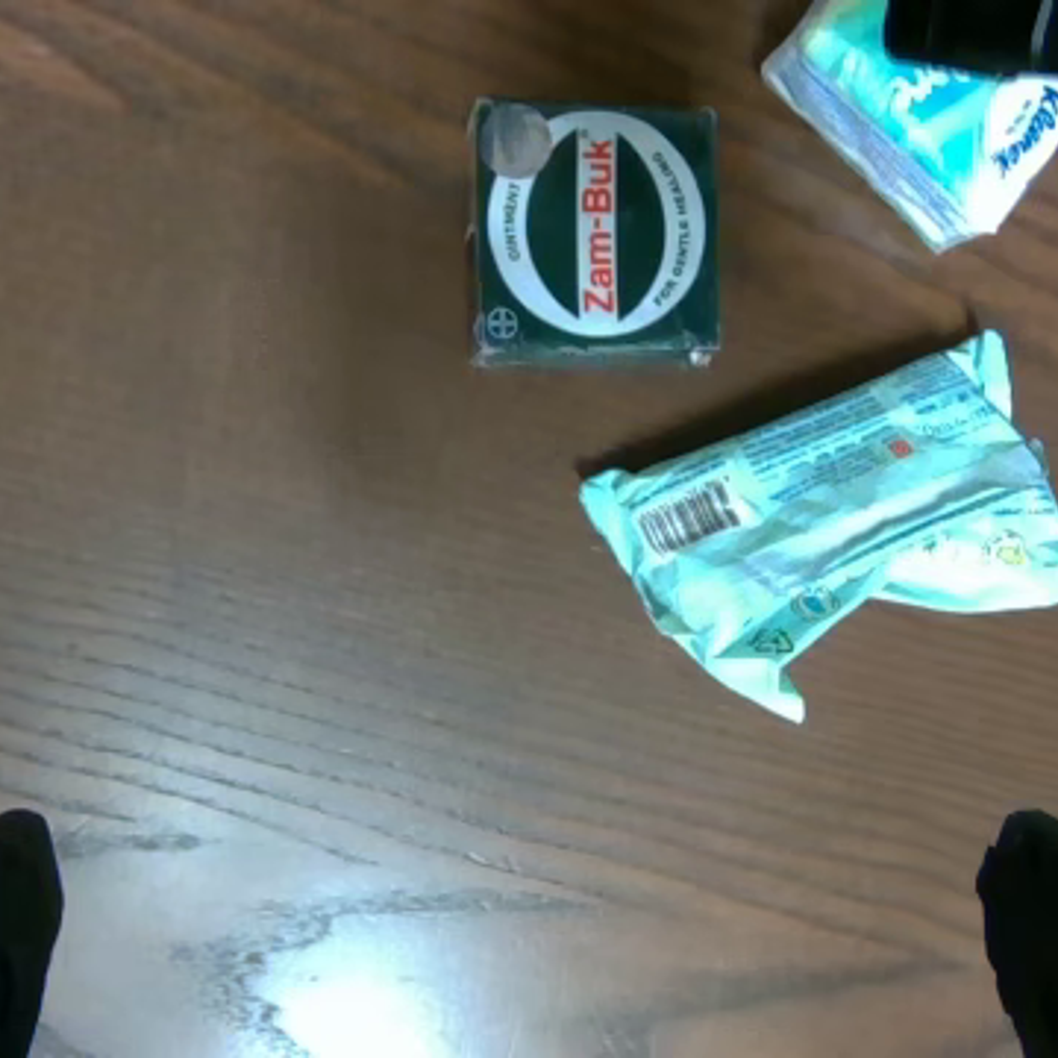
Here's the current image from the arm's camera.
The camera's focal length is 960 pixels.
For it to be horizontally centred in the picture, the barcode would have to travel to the left.
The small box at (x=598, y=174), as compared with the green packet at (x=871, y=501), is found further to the left in the image.
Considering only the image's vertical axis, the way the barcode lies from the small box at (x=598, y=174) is down.
